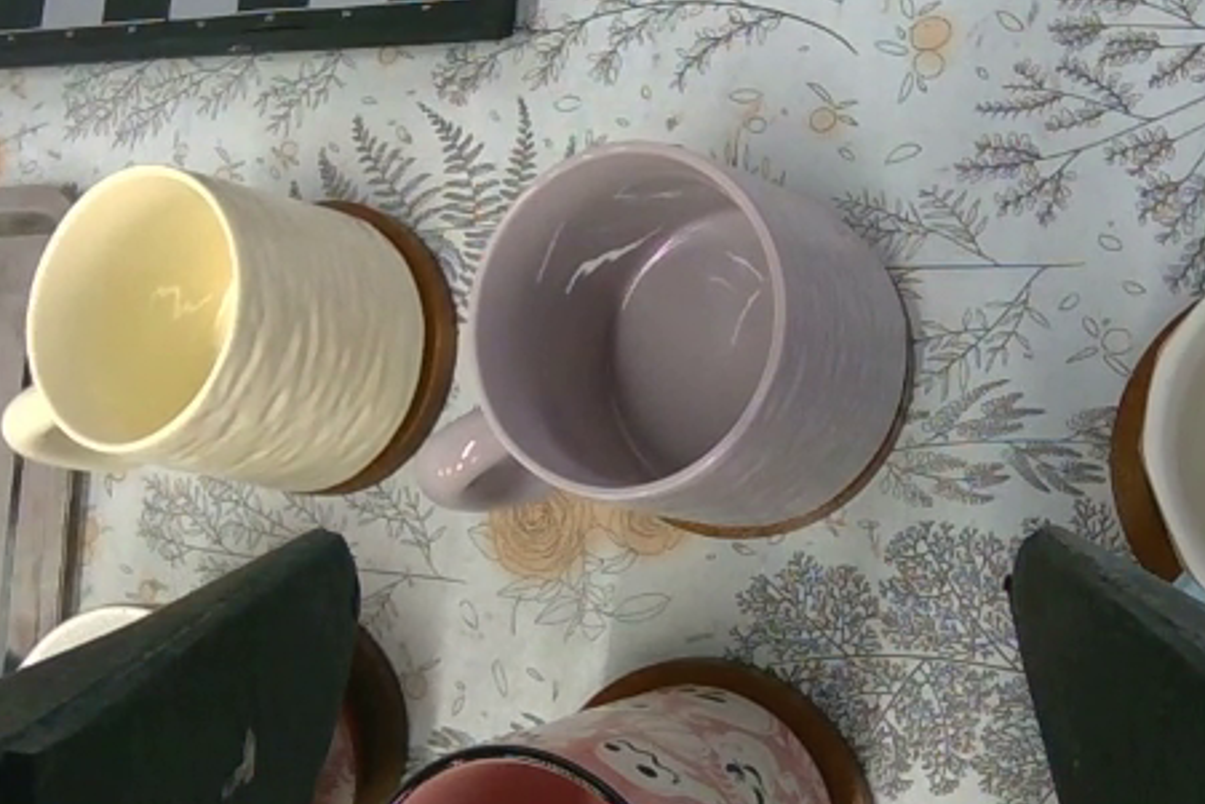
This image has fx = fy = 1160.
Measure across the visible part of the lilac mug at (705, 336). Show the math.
Physical size ~ 12.0 cm
Opposite edges: (472, 321), (907, 350)
Size in the image = sqrt((907 - 472)**2 + (350 - 321)**2) = 436 px
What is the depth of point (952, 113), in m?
0.359
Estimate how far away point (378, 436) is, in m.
0.395
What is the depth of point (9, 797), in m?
0.074
